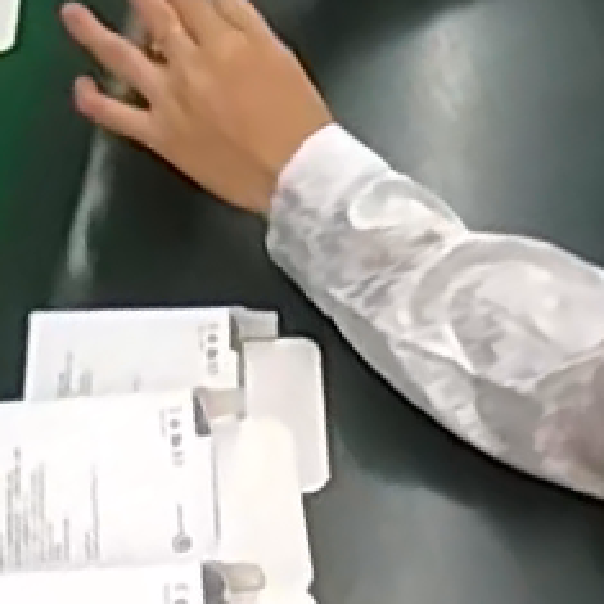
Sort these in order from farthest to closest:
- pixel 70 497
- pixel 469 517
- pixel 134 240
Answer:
pixel 134 240 → pixel 469 517 → pixel 70 497

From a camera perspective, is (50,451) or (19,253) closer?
(50,451)

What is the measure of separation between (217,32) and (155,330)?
146mm

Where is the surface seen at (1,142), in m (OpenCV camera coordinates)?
(-0.169, -0.090, 0.829)

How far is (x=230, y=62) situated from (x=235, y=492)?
0.207 meters

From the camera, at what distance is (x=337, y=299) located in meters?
0.694

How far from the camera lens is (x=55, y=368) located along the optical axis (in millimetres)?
687

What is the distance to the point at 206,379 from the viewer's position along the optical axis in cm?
67.5

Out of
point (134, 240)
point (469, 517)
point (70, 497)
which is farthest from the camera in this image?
point (134, 240)

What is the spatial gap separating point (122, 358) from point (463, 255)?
16.5cm

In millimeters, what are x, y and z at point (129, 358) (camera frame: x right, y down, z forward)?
(-80, 26, 690)

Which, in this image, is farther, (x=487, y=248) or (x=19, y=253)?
(x=19, y=253)

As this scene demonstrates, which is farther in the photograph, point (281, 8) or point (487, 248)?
point (281, 8)

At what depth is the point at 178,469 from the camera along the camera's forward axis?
61.6 centimetres

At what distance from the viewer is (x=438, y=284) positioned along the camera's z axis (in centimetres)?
66.0

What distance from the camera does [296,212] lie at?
0.702 metres

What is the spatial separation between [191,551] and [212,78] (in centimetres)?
22.8

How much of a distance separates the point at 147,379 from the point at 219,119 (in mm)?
128

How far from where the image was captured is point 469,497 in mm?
678

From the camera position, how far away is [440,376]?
65.8 cm

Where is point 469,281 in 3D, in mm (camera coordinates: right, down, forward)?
(73, -9, 657)

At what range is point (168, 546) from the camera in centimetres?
59.4

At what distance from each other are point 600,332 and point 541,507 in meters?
0.090
